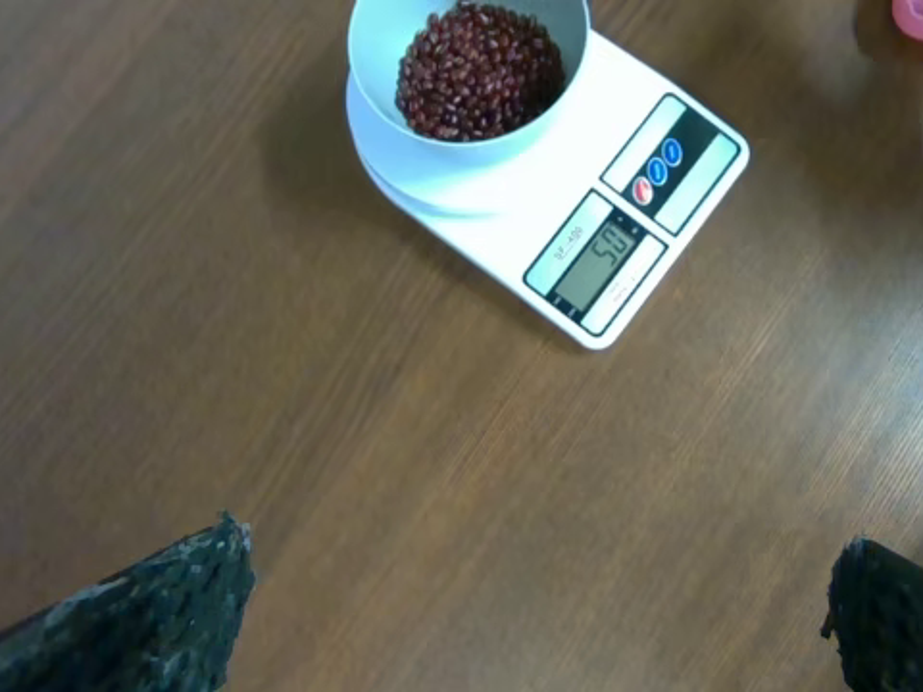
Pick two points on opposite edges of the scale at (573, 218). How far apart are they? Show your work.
Physical size ≈ 15.4 cm
Edge pixels: (454, 247), (608, 40)
Size in the image = √((608 − 454)² + (247 − 40)²) = 258 px
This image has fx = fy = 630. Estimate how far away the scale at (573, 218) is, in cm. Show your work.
Depth = focal length × physical size ÷ size in the image = 630 × 15.4 ÷ 258 = 37.6 cm
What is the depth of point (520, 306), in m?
0.370
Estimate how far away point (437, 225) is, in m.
0.356
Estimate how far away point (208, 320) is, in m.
0.381
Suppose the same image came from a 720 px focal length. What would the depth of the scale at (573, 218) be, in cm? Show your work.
Depth = focal length × physical size ÷ size in the image = 720 × 15.4 ÷ 258 = 43.0 cm
